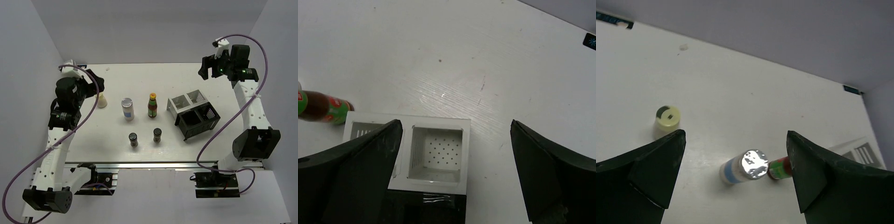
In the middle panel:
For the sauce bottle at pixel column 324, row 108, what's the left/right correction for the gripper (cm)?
23.6 centimetres to the left
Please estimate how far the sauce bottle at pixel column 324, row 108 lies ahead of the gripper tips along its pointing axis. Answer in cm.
12.8 centimetres
